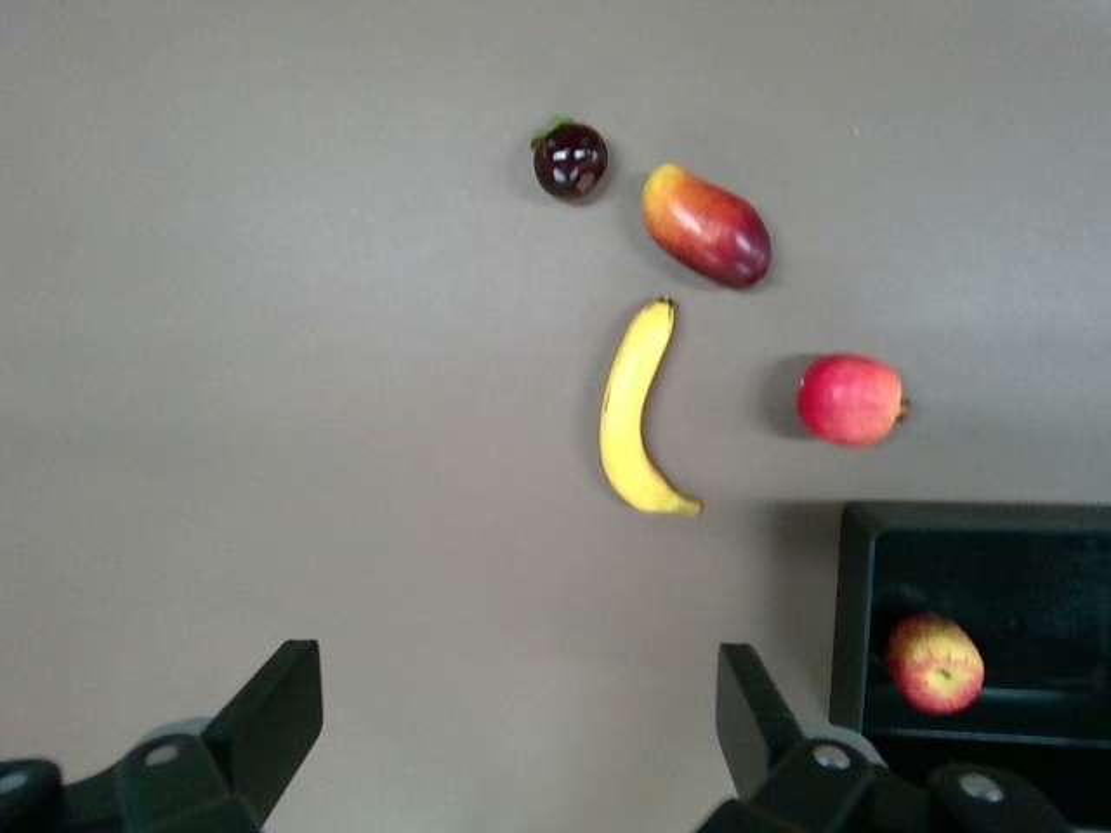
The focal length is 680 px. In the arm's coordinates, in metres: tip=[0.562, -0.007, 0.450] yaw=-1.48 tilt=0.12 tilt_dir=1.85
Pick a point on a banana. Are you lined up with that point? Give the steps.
Banana: pixel (634, 476)
Where the gripper would land: (605, 442)
Gap right in the image ≈ 0.024 m
Gap up in the image ≈ -0.029 m
Image right, in the arm's axes = (cos(yaw), sin(yaw)) = (cos(-1.48), sin(-1.48)) = (0.091, -0.996)
Image up, in the arm's axes = (-sin(yaw), cos(yaw)) = (0.996, 0.091)
Move = gap right × image right + gap up × image up = 0.024 × (0.091, -0.996) + (-0.029) × (0.996, 0.091) = (-0.027, -0.027) m
Goal = tip + move = (0.562, -0.007) + (-0.027, -0.027) = (0.535, -0.034) m
Length of the move = √((-0.027)² + (-0.027)²) = 0.038 m
Lined up (within 0.02 m)? 0.038 ≥ 0.02, so no
